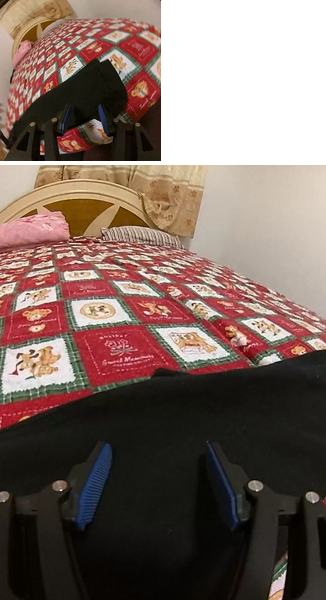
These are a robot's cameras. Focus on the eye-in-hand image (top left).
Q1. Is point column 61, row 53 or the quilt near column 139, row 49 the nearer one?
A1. the quilt near column 139, row 49

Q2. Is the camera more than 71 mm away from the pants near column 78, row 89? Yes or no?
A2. yes

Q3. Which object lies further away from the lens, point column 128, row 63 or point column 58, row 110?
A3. point column 58, row 110

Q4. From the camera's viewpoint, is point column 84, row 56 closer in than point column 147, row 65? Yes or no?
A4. no

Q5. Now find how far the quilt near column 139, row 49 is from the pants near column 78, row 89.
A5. 184 mm

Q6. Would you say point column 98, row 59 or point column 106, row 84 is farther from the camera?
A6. point column 98, row 59

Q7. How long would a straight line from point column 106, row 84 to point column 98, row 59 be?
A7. 75 mm

